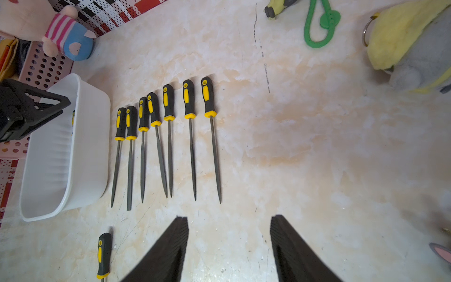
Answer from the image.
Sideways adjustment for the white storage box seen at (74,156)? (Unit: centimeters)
Maybe 24.9 centimeters to the left.
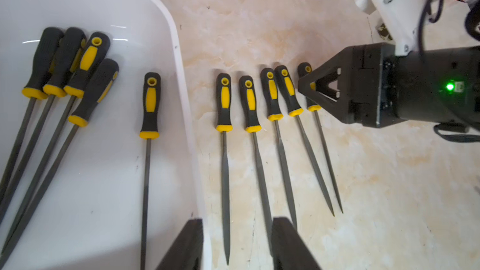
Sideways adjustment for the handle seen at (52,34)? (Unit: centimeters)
Maybe 16.5 centimeters to the left.
